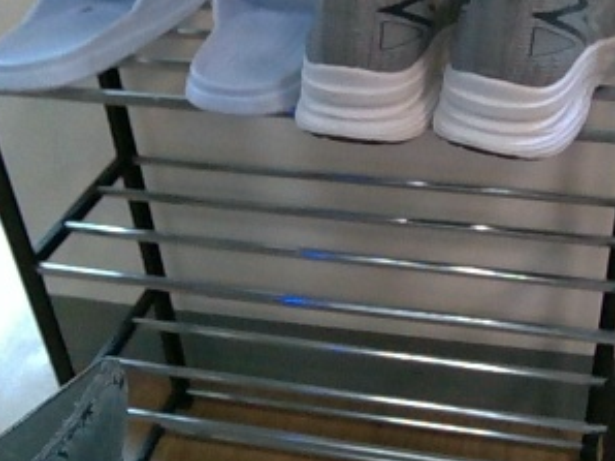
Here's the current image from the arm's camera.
* **the point at 525,129 distance from viewpoint:** 44.6 cm
* **camera range to the point at 34,11:** 57.3 cm
* **the point at 603,63 camera range:** 43.5 cm
